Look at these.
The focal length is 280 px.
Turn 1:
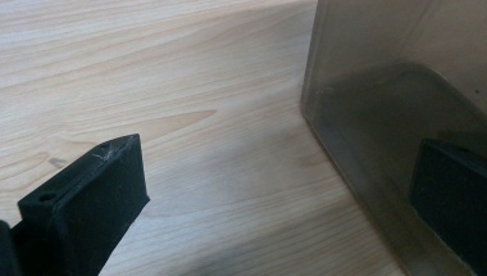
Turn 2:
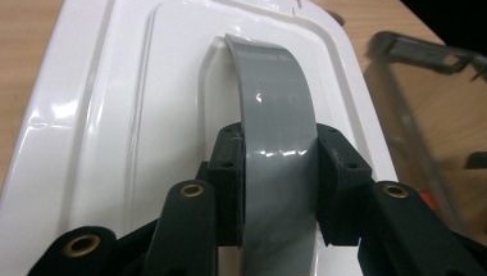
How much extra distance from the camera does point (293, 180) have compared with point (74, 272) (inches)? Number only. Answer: 1.4
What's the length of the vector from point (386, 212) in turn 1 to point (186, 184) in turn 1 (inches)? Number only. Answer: 4.2
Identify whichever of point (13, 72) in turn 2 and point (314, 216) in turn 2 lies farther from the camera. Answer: point (13, 72) in turn 2
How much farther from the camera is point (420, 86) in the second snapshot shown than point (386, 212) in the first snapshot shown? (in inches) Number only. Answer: 12.2
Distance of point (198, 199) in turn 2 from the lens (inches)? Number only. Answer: 2.7
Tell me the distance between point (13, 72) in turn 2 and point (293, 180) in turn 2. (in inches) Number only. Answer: 12.8
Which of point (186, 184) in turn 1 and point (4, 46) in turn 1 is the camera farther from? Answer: point (4, 46) in turn 1
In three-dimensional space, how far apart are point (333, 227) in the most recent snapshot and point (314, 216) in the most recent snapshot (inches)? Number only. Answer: 0.5
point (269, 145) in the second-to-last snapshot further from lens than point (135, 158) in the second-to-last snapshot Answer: yes
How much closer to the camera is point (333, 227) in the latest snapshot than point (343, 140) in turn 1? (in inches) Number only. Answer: 2.9
